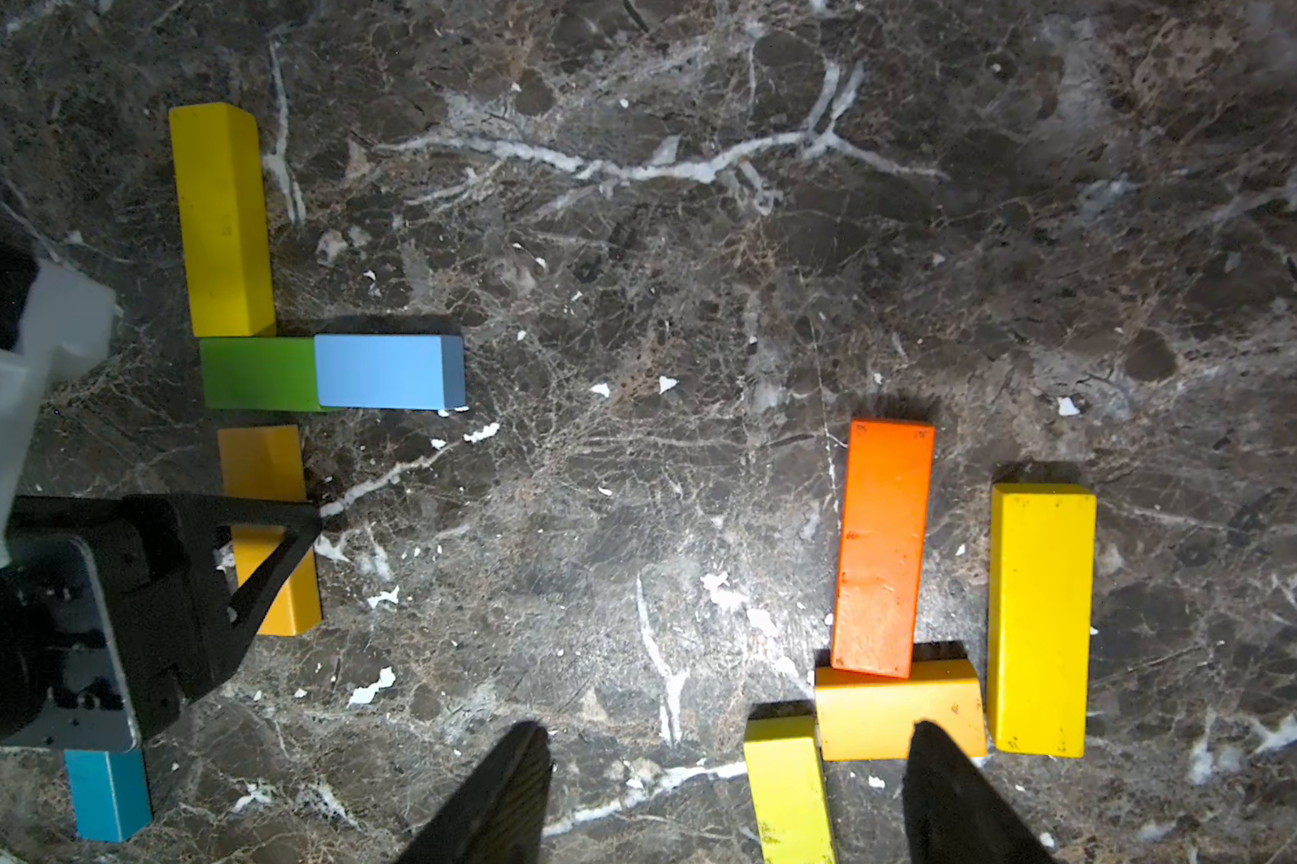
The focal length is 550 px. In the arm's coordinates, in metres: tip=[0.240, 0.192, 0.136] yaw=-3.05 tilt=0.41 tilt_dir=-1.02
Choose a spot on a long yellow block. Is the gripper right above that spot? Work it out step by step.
Long yellow block: pixel (793, 814)
Going straight down, the gripper lands at: (786, 529)
Offset right in the image ~ 0.007 m
Offset up in the image ~ -0.104 m
Image right, in the arm's axes = (cos(yaw), sin(yaw)) = (cos(-3.05), sin(-3.05)) = (-0.996, -0.091)
Image up, in the arm's axes = (-sin(yaw), cos(yaw)) = (0.091, -0.996)
Move = offset right * image right + offset up * image up = 0.007 * (-0.996, -0.091) + (-0.104) * (0.091, -0.996) = (-0.016, 0.103) m
Goal = tip + move = (0.240, 0.192) + (-0.016, 0.103) = (0.224, 0.295) m
Length of the move = sqrt((-0.016)**2 + 0.103**2) = 0.104 m
Lined up (within 0.02 m)? 0.104 >= 0.02, so no
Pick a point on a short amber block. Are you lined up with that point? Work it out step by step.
Short amber block: pixel (893, 709)
Going straight down, the gripper lands at: (786, 529)
Offset right in the image ~ 0.043 m
Offset up in the image ~ -0.058 m
Image right, in the arm's axes = (cos(yaw), sin(yaw)) = (cos(-3.05), sin(-3.05)) = (-0.996, -0.091)
Image up, in the arm's axes = (-sin(yaw), cos(yaw)) = (0.091, -0.996)
Move = offset right * image right + offset up * image up = 0.043 * (-0.996, -0.091) + (-0.058) * (0.091, -0.996) = (-0.048, 0.054) m
Goal = tip + move = (0.240, 0.192) + (-0.048, 0.054) = (0.192, 0.246) m
Length of the move = sqrt((-0.048)**2 + 0.054**2) = 0.072 m
Lined up (within 0.02 m)? 0.072 >= 0.02, so no
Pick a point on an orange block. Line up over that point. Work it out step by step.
Orange block: pixel (883, 550)
Going straight down, the gripper lands at: (786, 529)
Offset right in the image ~ 0.037 m
Offset up in the image ~ -0.001 m
Image right, in the arm's axes = (cos(yaw), sin(yaw)) = (cos(-3.05), sin(-3.05)) = (-0.996, -0.091)
Image up, in the arm's axes = (-sin(yaw), cos(yaw)) = (0.091, -0.996)
Move = offset right * image right + offset up * image up = 0.037 * (-0.996, -0.091) + (-0.001) * (0.091, -0.996) = (-0.037, -0.002) m
Goal = tip + move = (0.240, 0.192) + (-0.037, -0.002) = (0.203, 0.190) m
Length of the move = sqrt((-0.037)**2 + (-0.002)**2) = 0.037 m
Lined up to begin with (within 0.02 m)? 0.037 >= 0.02, so no
